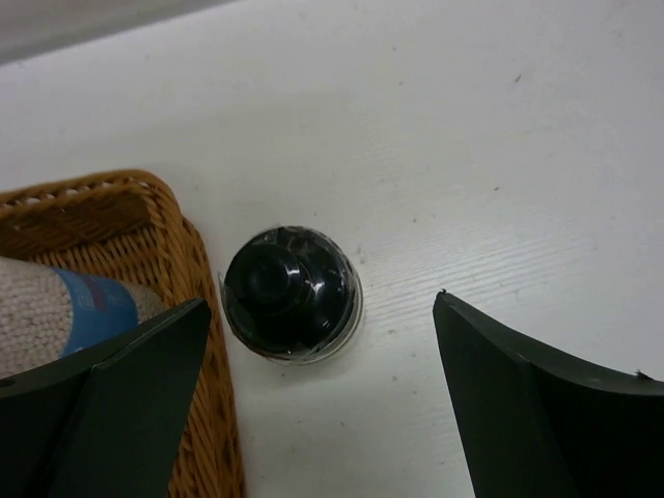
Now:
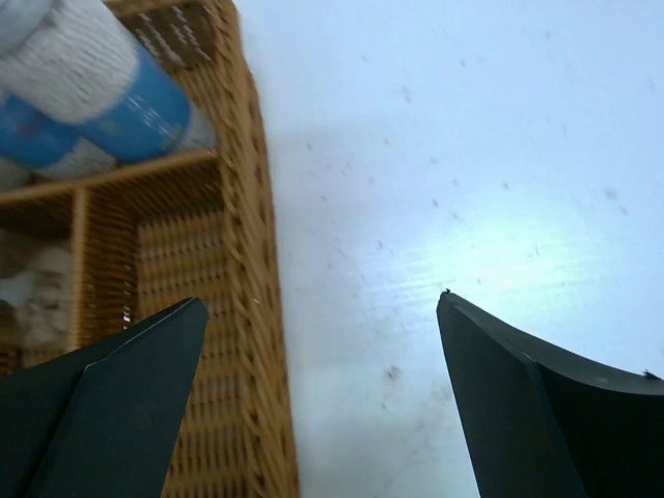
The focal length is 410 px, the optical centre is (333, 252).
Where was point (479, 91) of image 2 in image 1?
[433, 252]
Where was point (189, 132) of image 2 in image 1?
hidden
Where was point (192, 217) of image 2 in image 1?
hidden
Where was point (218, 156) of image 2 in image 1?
hidden
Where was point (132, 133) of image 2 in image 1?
hidden
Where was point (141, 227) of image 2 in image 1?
hidden
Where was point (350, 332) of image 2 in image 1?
out of view
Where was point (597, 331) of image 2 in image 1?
out of view
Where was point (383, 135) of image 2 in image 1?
hidden
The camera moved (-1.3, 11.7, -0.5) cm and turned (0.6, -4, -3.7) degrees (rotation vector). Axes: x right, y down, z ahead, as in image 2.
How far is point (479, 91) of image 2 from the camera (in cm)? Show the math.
Same point in image 1: (433, 252)
Lens distortion: small
Corrected for the turn = (433, 252) rotated by (-0.6, 4, 3.7) degrees = (464, 264)
Disparity in y = 264 - 91 = 173 px
Pixels from centre = 264 - 252 = 12 px
Depth = (focal length · move down - pixels from centre · move ahead) / disparity = (410 · 11.7 - 12 · (-0.5)) / 173 = (4797 - (-6)) / 173 = 4803 / 173 = 27.8 cm
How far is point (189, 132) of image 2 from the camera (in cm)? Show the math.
Same point in image 1: hidden, so can't triangulate
Depth ≈ 24.5 cm
